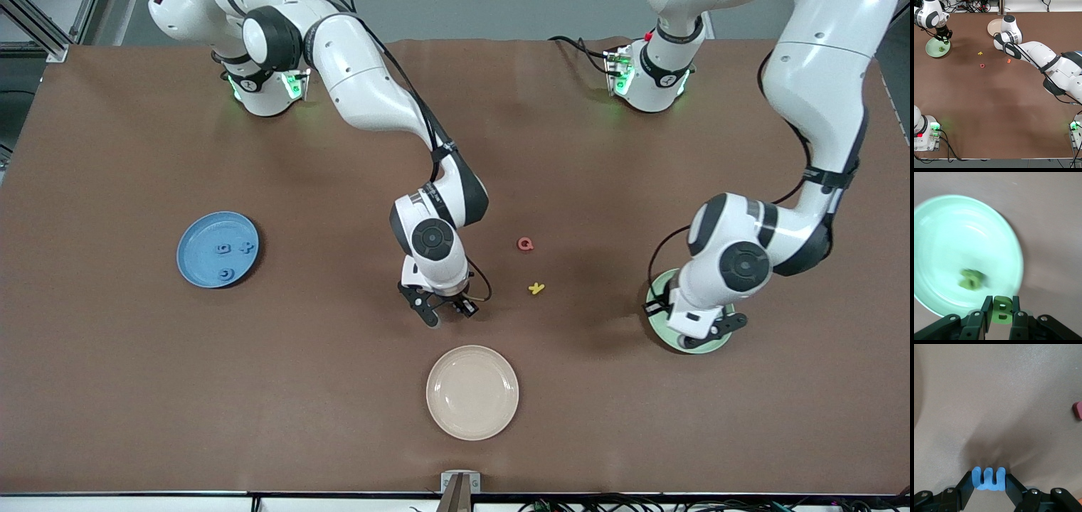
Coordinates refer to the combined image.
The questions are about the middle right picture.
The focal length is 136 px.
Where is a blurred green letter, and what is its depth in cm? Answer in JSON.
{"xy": [971, 279], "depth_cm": 21.0}
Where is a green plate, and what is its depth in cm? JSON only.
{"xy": [933, 241], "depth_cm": 22.6}
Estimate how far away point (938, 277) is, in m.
0.241
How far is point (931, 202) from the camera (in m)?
0.191
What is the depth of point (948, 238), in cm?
22.3
